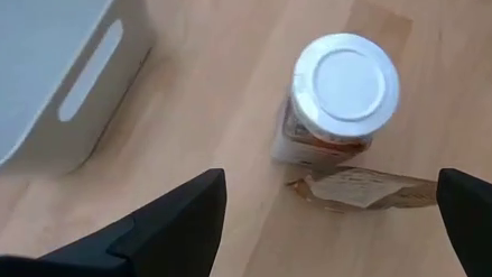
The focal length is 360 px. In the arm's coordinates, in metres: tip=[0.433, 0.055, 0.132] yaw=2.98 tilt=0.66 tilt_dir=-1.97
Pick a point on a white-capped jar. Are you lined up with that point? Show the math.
White-capped jar: pixel (342, 100)
Spot straight below the gripper: (278, 214)
Error right in the picture ≈ 0.012 m
Error up in the picture ≈ 0.038 m
Picture right, in the arm's axes = (cos(yaw), sin(yaw)) = (cos(2.98), sin(2.98)) = (-0.987, 0.161)
Picture up, in the arm's axes = (-sin(yaw), cos(yaw)) = (-0.161, -0.987)
Move = error right × picture right + error up × picture up = 0.012 × (-0.987, 0.161) + 0.038 × (-0.161, -0.987) = (-0.018, -0.036) m
Target = tip + move = (0.433, 0.055) + (-0.018, -0.036) = (0.415, 0.019) m
Distance to move = √((-0.018)² + (-0.036)²) = 0.040 m
Lined up (within 0.02 m)? 0.040 ≥ 0.02, so no
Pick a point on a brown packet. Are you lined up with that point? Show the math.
Brown packet: pixel (342, 188)
Spot straight below the gripper: (278, 214)
Error right in the picture ≈ 0.023 m
Error up in the picture ≈ 0.008 m
Picture right, in the arm's axes = (cos(yaw), sin(yaw)) = (cos(2.98), sin(2.98)) = (-0.987, 0.161)
Picture up, in the arm's axes = (-sin(yaw), cos(yaw)) = (-0.161, -0.987)
Move = error right × picture right + error up × picture up = 0.023 × (-0.987, 0.161) + 0.008 × (-0.161, -0.987) = (-0.024, -0.004) m
Target = tip + move = (0.433, 0.055) + (-0.024, -0.004) = (0.409, 0.051) m
Distance to move = √((-0.024)² + (-0.004)²) = 0.024 m
Lined up (within 0.02 m)? 0.024 ≥ 0.02, so no
